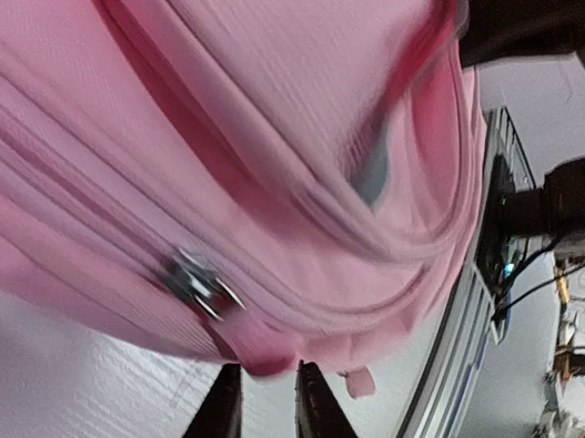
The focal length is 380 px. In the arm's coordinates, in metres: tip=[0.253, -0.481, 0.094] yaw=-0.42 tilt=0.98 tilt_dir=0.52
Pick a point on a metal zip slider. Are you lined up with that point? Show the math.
Metal zip slider: at (201, 282)
Going straight down, the gripper lands at: (222, 361)
Gap right in the image ~ -0.012 m
Gap up in the image ~ 0.026 m
Image right, in the arm's axes = (cos(yaw), sin(yaw)) = (cos(-0.42), sin(-0.42)) = (0.913, -0.408)
Image up, in the arm's axes = (-sin(yaw), cos(yaw)) = (0.408, 0.913)
Move = gap right * image right + gap up * image up = -0.012 * (0.913, -0.408) + 0.026 * (0.408, 0.913) = (0.000, 0.029) m
Goal = tip + move = (0.253, -0.481) + (0.000, 0.029) = (0.253, -0.452) m
Length of the move = sqrt(0.000**2 + 0.029**2) = 0.029 m
Lined up (within 0.02 m)? 0.029 >= 0.02, so no
